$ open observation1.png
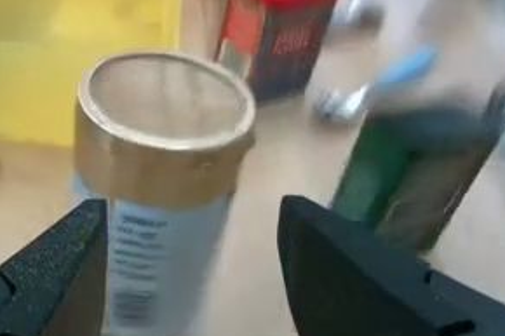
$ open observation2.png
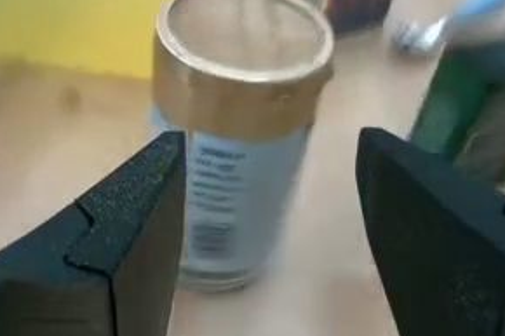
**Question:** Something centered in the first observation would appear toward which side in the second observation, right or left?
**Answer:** right

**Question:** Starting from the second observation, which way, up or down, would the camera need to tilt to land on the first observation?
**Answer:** up

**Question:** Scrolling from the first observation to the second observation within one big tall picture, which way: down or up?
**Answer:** down

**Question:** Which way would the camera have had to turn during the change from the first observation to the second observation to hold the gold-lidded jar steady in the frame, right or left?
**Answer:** right

